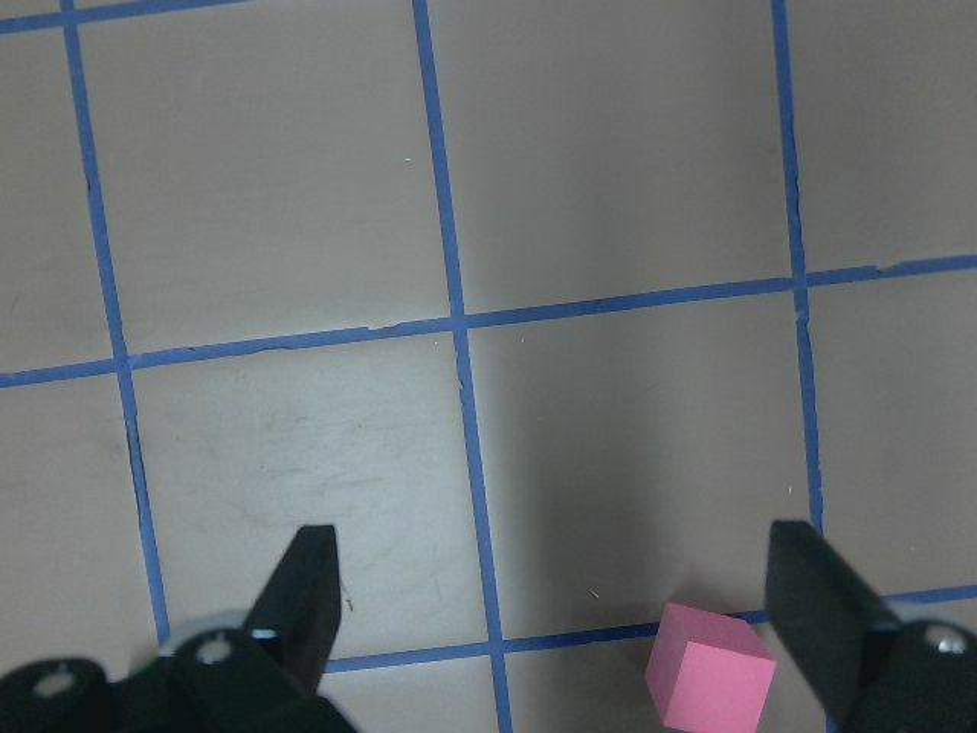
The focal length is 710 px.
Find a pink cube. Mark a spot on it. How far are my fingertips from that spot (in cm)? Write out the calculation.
Where the fingertips would meet: at (552, 537), depth ≈ 15.9 cm
Pink cube: at (710, 665), depth ≈ 45.3 cm
Ahead = object depth − fingertip depth = 45.3 − 15.9 = 29.4 cm
Right of the fingertips ≈ 12.2 cm
Down from the fingertips ≈ 15.3 cm
Distance = √(ahead² + right² + down²) = √(29.4² + 12.2² + 15.3²) = 35.3 cm
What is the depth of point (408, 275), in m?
0.49
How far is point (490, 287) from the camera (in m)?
0.49
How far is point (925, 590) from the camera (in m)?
0.51
